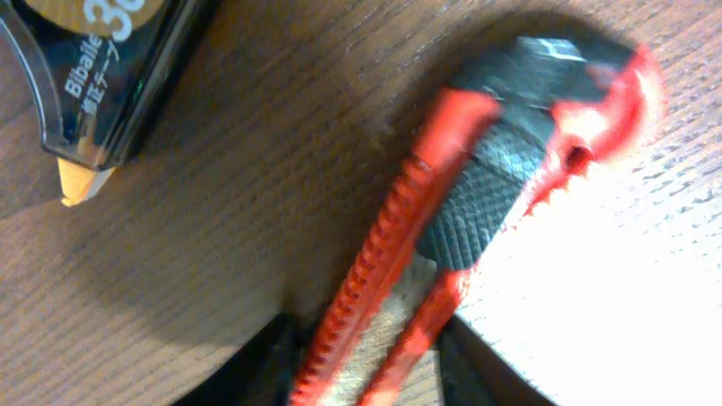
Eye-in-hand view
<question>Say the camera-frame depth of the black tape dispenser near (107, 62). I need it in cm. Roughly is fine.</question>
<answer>Approx. 6 cm.</answer>
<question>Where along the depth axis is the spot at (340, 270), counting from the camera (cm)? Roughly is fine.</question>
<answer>Approx. 9 cm.</answer>
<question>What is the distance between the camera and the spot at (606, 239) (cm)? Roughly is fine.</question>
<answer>Approx. 8 cm.</answer>
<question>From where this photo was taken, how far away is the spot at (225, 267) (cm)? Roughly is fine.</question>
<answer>Approx. 9 cm.</answer>
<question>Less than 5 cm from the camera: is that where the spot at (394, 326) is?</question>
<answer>No.</answer>
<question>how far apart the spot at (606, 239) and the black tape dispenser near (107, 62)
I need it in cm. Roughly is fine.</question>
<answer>Approx. 11 cm.</answer>
